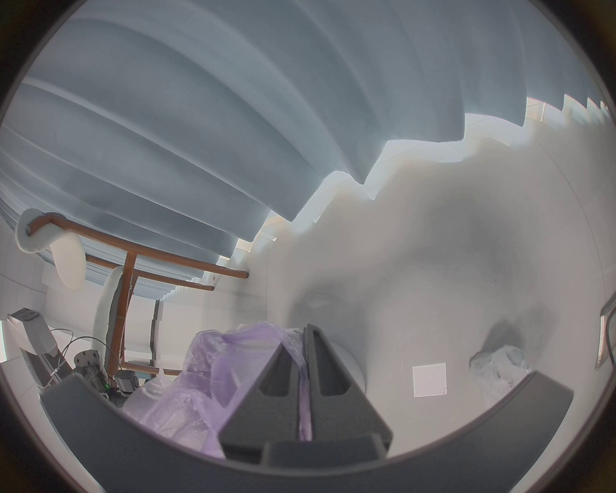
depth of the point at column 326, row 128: 9 inches
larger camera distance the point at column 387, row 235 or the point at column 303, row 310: The point at column 303, row 310
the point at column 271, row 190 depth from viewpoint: 15 inches
